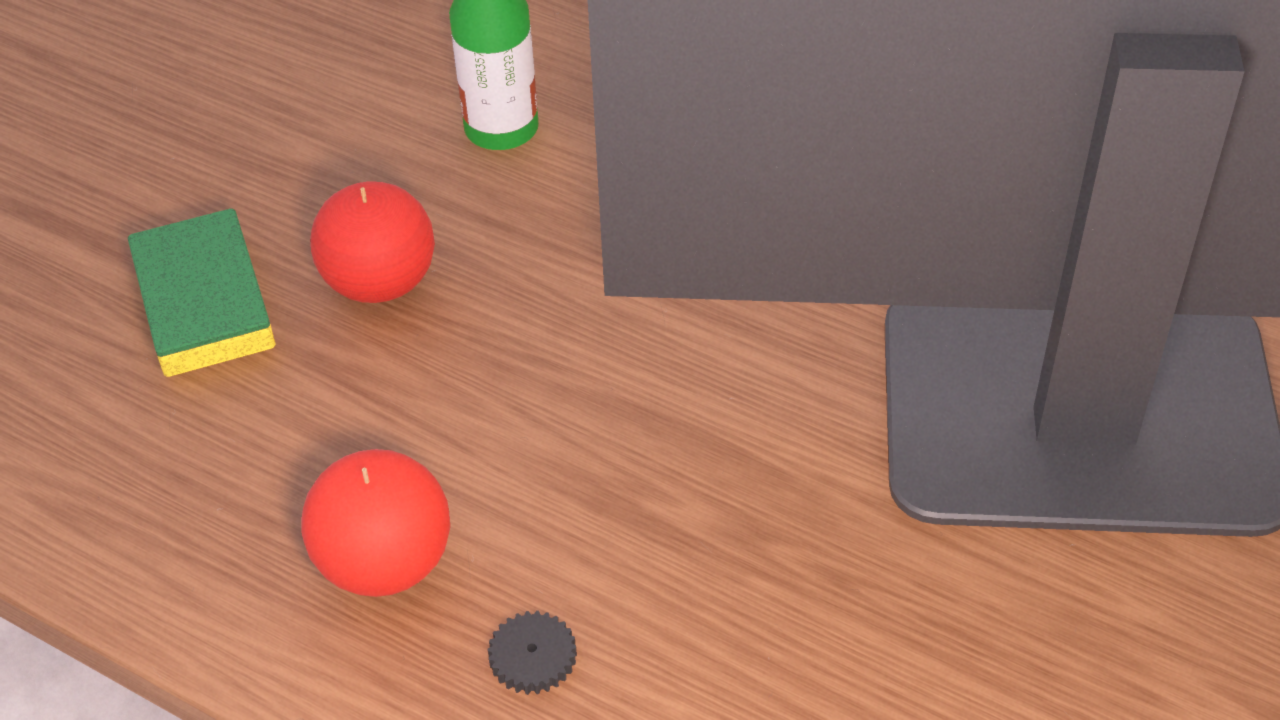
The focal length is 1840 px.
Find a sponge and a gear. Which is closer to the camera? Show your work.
Sponge: pixel (200, 292), depth ≈ 110.1 cm
Gear: pixel (532, 652), depth ≈ 95.0 cm
Comparison: 95.0 < 110.1
Closer: gear
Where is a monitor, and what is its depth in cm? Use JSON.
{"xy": [982, 206], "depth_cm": 93.3}
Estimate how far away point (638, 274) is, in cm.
98.7
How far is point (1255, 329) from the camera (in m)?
1.081
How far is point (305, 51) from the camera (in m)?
1.284
